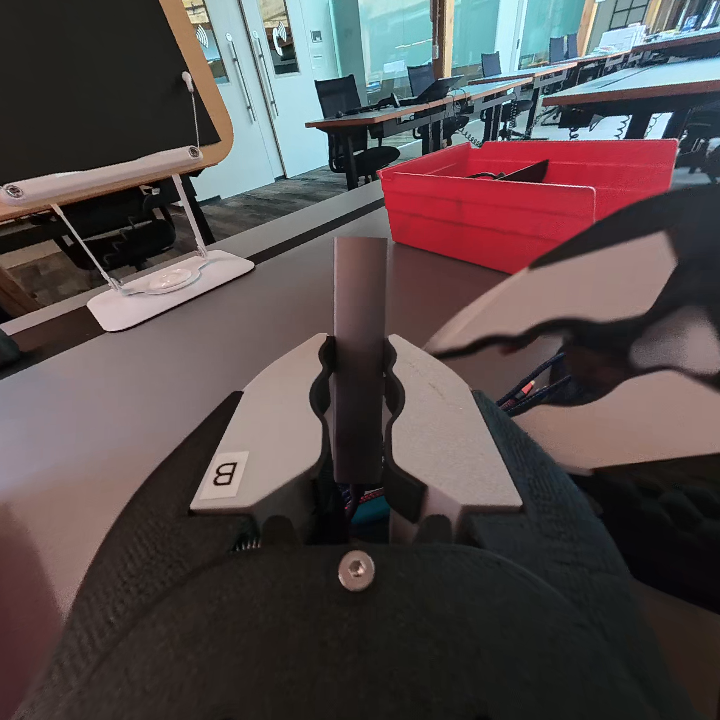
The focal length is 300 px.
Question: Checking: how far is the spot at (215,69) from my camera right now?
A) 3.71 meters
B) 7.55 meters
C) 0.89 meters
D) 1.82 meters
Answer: A

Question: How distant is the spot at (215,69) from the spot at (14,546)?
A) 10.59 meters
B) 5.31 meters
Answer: B

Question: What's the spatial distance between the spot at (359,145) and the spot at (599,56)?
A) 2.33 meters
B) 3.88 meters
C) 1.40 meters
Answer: B

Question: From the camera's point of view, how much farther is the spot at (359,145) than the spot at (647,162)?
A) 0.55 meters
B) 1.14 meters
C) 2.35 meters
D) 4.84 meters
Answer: C

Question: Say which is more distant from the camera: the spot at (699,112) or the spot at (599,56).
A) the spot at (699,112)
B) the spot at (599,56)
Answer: B

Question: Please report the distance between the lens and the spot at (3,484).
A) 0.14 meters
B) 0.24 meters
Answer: B

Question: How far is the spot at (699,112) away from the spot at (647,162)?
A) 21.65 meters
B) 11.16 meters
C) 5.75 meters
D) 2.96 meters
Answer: D

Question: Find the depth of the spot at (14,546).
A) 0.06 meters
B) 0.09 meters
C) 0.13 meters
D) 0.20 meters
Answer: D

